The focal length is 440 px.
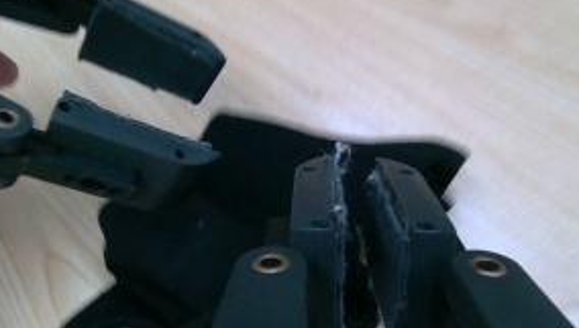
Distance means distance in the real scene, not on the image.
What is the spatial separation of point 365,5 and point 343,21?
0.018 meters

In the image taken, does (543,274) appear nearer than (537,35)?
Yes

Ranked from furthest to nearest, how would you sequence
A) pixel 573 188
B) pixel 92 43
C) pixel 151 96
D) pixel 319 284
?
pixel 151 96, pixel 573 188, pixel 92 43, pixel 319 284

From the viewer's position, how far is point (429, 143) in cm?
18.2

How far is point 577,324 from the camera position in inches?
5.43

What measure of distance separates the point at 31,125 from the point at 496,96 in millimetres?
179

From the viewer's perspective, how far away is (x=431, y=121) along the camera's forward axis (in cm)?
19.2

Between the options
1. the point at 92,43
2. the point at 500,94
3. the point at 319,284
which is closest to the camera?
the point at 319,284

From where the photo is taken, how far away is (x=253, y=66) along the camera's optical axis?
0.223 metres

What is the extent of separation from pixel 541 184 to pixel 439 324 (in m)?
0.122

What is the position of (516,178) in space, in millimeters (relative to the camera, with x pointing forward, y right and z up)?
(171, 91, -6)

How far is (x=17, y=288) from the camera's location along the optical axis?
0.554 feet

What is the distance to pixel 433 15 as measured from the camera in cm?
23.1

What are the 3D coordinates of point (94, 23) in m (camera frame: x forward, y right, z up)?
(0.137, -0.058, 0.042)

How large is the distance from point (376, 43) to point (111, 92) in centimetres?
13.3

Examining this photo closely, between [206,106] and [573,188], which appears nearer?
[573,188]

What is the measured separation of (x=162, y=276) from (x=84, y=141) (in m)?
0.065

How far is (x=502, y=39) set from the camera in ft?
0.707

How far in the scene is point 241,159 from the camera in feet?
0.605

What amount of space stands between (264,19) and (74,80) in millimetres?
101

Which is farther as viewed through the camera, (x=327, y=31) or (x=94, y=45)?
(x=327, y=31)

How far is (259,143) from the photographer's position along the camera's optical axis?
191mm

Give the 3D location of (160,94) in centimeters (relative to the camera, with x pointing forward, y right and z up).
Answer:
(21.8, -6.1, 3.3)
